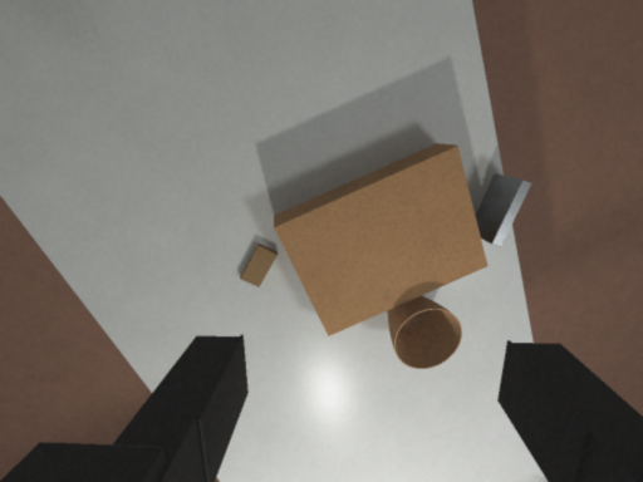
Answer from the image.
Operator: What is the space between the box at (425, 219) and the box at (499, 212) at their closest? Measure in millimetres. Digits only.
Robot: 9
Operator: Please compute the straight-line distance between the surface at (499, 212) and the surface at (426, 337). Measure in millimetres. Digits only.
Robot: 194
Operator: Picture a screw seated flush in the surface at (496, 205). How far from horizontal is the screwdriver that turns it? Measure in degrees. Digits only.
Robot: 0
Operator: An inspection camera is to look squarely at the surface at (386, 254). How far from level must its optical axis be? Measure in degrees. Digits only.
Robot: 90
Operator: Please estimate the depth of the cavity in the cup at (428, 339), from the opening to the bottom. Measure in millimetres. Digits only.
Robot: 61
